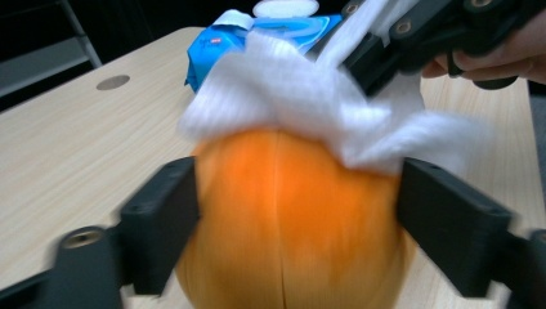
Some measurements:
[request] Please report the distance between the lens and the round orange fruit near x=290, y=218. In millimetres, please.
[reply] about 91 millimetres
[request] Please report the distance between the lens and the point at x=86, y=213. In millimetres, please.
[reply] about 232 millimetres
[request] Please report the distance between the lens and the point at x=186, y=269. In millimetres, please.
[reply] about 90 millimetres
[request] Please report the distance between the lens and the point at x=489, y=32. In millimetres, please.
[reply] about 95 millimetres
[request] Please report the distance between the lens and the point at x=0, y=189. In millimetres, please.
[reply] about 267 millimetres
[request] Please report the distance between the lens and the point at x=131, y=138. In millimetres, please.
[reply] about 307 millimetres
